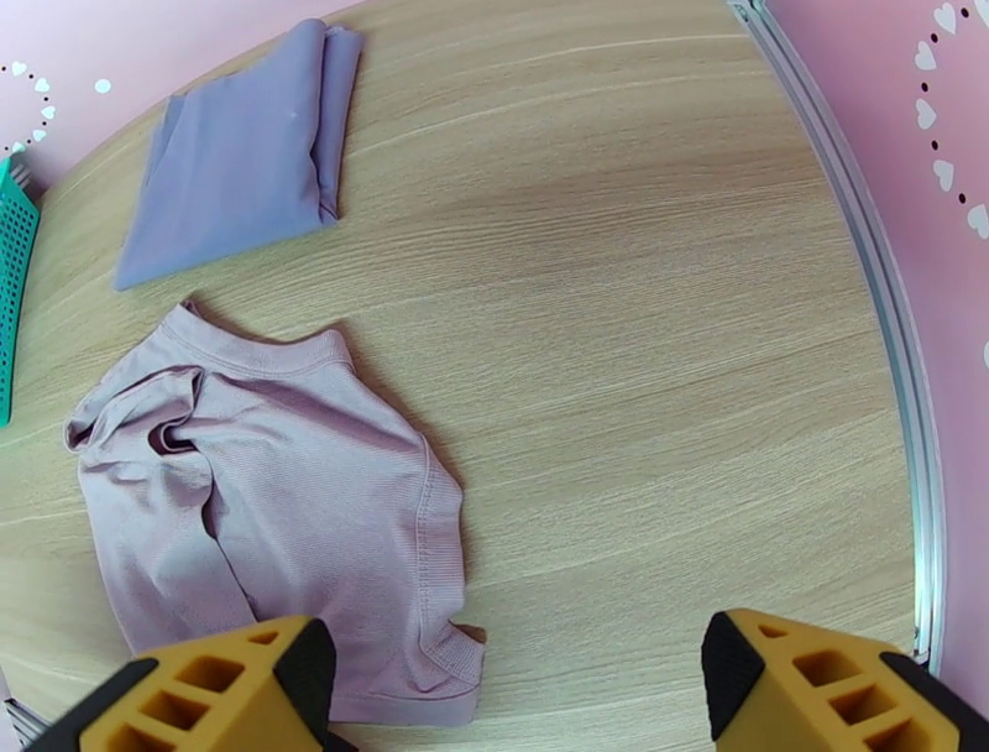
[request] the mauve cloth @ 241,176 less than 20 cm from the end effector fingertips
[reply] No.
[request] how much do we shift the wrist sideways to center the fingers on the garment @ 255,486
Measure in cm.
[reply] My estimate is 17.4 cm left.
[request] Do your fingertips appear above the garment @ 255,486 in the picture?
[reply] No.
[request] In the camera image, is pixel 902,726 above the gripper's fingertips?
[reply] No.
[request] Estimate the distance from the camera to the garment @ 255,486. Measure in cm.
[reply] About 31.3 cm from the camera.
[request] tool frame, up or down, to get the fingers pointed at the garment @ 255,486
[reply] Shift down.
